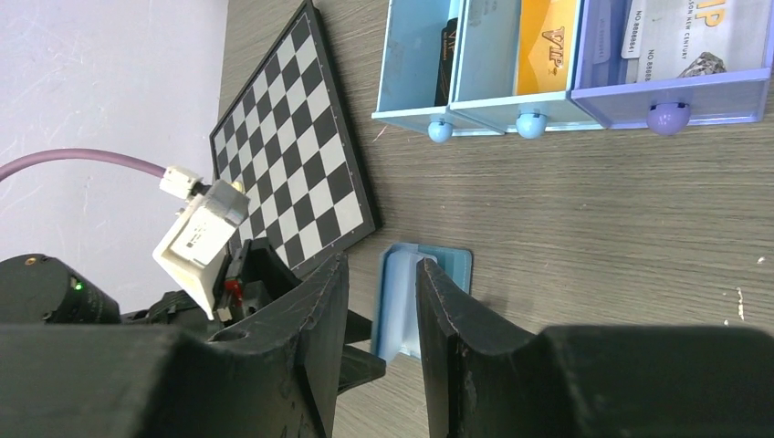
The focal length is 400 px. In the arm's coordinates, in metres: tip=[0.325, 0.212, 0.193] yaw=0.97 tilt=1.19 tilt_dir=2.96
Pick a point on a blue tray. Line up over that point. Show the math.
Blue tray: at (396, 328)
Where the gripper would land: (565, 268)
Error right in the picture ≈ -0.115 m
Error up in the picture ≈ -0.048 m
Picture right, in the arm's axes = (cos(yaw), sin(yaw)) = (cos(0.97), sin(0.97)) = (0.565, 0.825)
Picture up, in the arm's axes = (-sin(yaw), cos(yaw)) = (-0.825, 0.565)
Move = error right × picture right + error up × picture up = -0.115 × (0.565, 0.825) + (-0.048) × (-0.825, 0.565) = (-0.025, -0.122) m
Goal = tip + move = (0.325, 0.212) + (-0.025, -0.122) = (0.300, 0.090) m
Distance to move = √((-0.025)² + (-0.122)²) = 0.125 m
Lined up before the move (within 0.02 m)? 0.125 ≥ 0.02, so no
